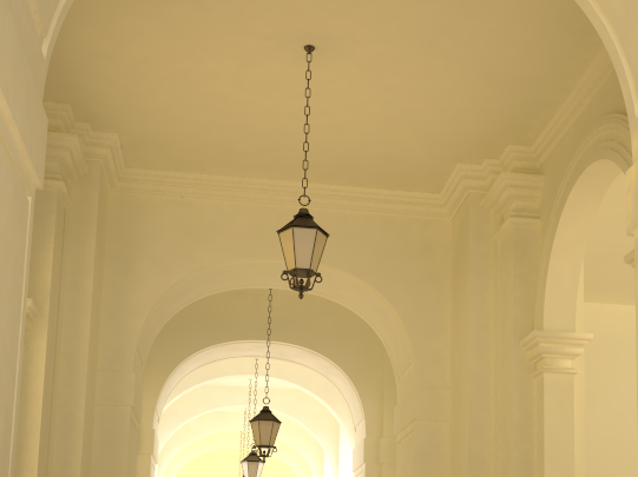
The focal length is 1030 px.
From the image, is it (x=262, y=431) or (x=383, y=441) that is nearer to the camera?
(x=262, y=431)

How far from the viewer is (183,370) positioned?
18.3 metres

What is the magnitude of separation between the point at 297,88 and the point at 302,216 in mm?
1987

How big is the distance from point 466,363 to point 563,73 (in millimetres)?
3635

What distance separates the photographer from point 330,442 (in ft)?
86.8

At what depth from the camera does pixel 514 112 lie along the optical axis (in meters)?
11.7

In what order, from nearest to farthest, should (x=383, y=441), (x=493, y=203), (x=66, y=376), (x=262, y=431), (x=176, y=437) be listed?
(x=66, y=376)
(x=493, y=203)
(x=262, y=431)
(x=383, y=441)
(x=176, y=437)

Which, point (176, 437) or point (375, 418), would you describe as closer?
point (375, 418)

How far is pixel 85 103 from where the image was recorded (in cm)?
1201

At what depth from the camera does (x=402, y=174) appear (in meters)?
13.4

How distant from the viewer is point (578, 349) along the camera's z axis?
11357 mm

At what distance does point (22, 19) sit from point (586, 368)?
1452cm

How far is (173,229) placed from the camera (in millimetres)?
13648

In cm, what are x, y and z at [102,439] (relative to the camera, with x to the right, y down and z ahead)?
(-267, 246, 1265)

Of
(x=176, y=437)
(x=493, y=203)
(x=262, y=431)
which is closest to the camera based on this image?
(x=493, y=203)

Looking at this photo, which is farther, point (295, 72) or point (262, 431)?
point (262, 431)

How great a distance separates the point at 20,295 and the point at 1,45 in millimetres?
1365

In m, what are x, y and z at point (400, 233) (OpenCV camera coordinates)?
(1.08, -0.06, 13.95)

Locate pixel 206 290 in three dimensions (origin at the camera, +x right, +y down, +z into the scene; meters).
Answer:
(-1.55, 0.73, 14.56)

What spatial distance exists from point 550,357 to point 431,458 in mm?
2470

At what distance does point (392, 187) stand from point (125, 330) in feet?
12.8

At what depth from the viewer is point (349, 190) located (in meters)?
13.9

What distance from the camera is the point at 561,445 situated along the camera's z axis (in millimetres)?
11055
